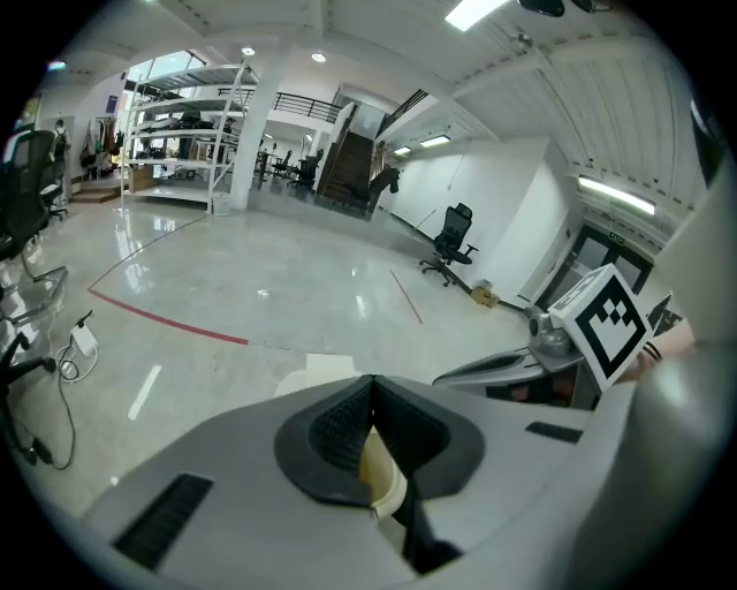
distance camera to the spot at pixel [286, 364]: 676 millimeters
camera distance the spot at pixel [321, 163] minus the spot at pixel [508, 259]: 1089 millimeters
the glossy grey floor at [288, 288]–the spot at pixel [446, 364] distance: 1162 millimeters
